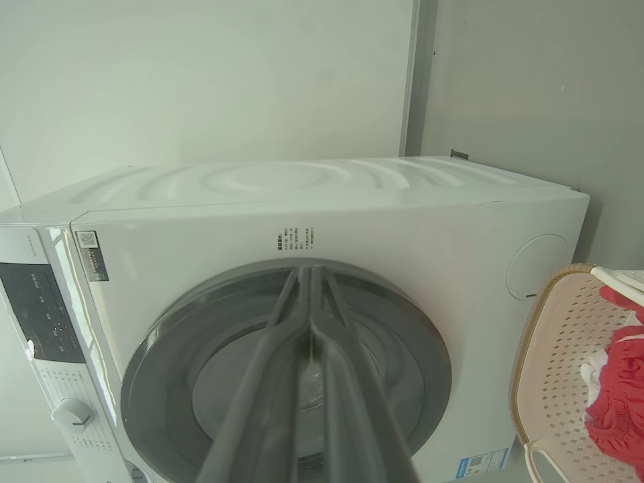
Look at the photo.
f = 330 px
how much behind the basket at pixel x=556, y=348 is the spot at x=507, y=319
Roughly 6.9 cm.
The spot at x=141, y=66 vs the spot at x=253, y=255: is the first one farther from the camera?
Yes
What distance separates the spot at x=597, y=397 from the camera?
Somewhere near 42.1 cm.
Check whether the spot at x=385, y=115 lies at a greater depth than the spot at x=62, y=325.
Yes
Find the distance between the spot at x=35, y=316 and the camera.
It's about 46.6 cm away.
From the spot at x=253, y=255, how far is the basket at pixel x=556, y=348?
Roughly 42.7 cm.
